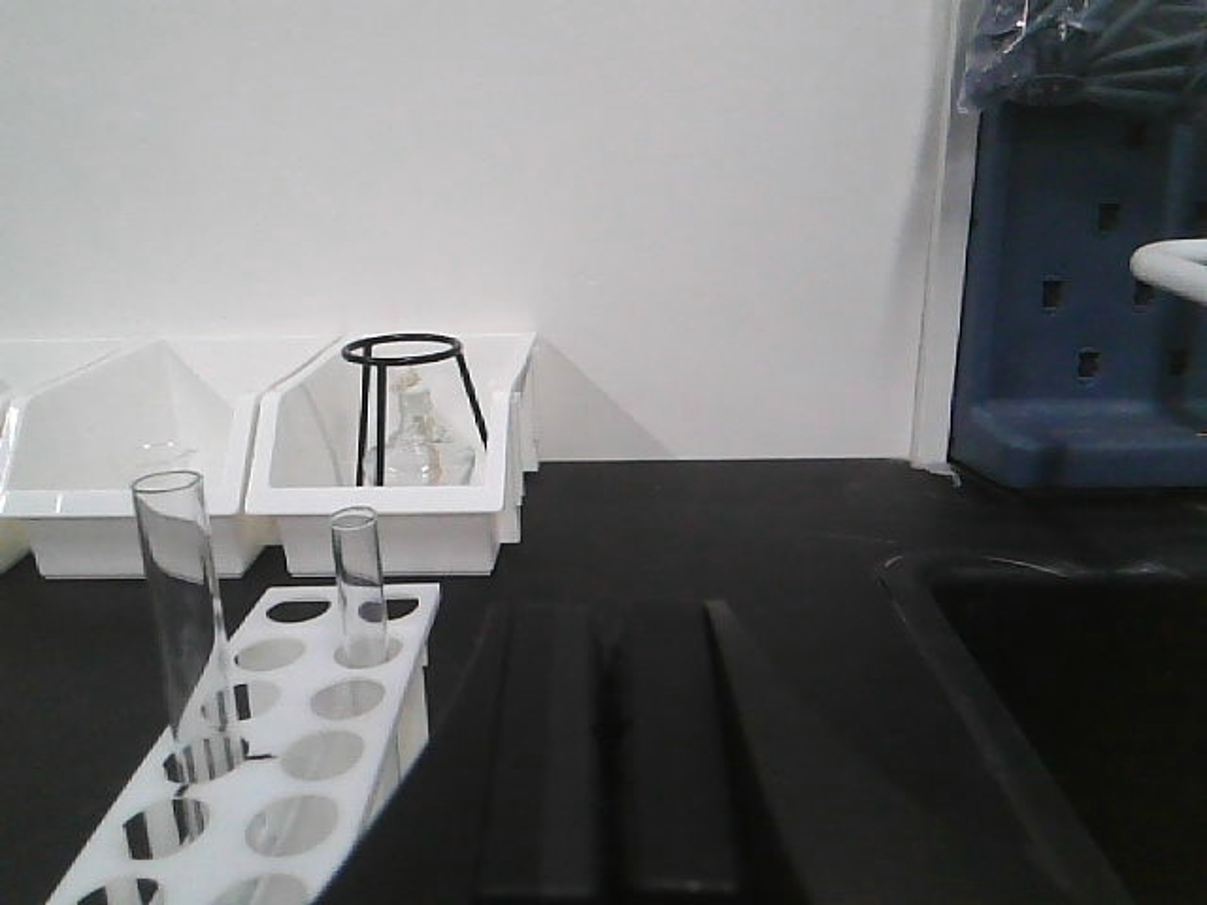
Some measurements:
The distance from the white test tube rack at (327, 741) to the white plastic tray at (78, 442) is 46 cm.
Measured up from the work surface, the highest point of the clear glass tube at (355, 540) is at 15 cm.
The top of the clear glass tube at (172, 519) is 19 cm above the work surface.
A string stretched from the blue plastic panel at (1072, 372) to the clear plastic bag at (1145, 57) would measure 24 cm.
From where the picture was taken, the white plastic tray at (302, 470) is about 63 cm away.
